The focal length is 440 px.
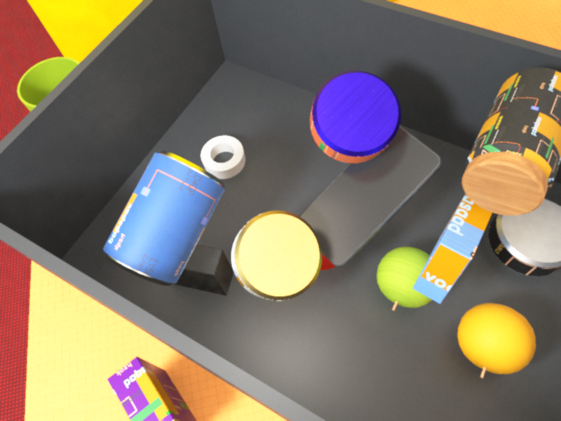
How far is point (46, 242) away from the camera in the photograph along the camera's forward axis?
0.506 meters

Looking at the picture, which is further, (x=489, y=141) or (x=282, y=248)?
(x=282, y=248)

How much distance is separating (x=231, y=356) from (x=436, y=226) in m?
0.278

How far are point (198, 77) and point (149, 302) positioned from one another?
0.326m

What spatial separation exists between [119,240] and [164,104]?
265 millimetres

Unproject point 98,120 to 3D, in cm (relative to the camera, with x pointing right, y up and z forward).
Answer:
(-20.6, 10.2, 49.9)

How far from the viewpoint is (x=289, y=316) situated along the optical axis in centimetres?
48.5

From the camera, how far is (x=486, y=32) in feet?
1.421

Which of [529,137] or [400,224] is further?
[400,224]

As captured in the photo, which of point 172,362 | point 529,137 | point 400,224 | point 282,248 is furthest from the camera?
point 400,224

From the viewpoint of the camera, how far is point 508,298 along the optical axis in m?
0.475

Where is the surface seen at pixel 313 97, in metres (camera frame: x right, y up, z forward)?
(0.046, 0.160, 0.629)

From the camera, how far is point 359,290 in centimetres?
49.3

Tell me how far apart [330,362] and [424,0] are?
0.585 m

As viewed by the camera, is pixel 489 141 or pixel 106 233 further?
pixel 106 233

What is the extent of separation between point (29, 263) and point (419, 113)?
118.8cm

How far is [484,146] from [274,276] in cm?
21.5

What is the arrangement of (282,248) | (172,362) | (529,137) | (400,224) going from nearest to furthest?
1. (529,137)
2. (282,248)
3. (172,362)
4. (400,224)

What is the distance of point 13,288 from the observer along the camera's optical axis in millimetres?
1246

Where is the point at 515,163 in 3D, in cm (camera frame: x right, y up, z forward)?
(18.5, 3.7, 34.7)

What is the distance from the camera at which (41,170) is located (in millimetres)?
458

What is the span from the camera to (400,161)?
17.23 inches

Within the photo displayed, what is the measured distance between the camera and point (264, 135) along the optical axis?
60.4cm
